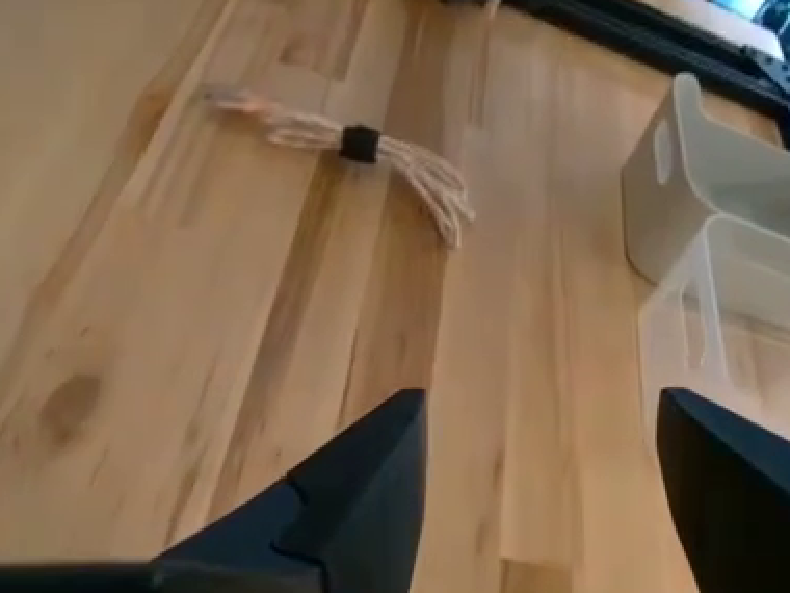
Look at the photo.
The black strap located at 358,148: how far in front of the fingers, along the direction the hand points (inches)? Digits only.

12.1

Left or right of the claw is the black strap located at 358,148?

left

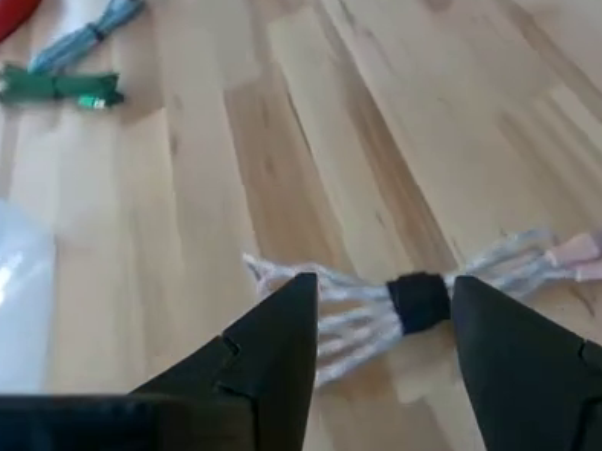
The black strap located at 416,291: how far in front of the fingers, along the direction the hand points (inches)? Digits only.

3.2

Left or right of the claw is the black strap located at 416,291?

right

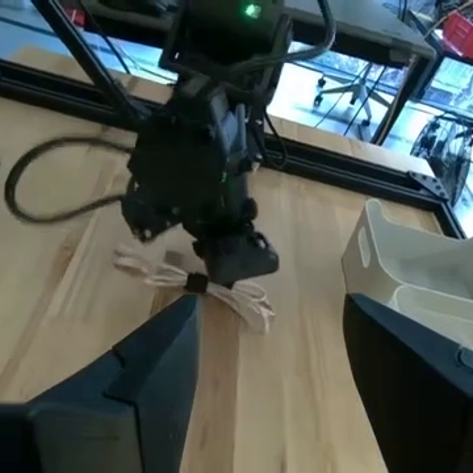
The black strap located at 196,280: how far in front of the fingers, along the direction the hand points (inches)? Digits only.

11.6

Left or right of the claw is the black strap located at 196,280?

left

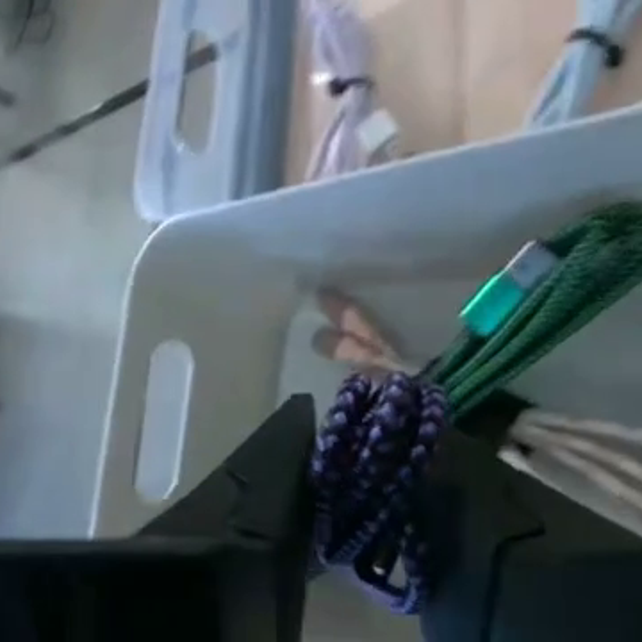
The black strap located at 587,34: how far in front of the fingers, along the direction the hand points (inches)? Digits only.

4.6

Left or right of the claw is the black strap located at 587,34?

right

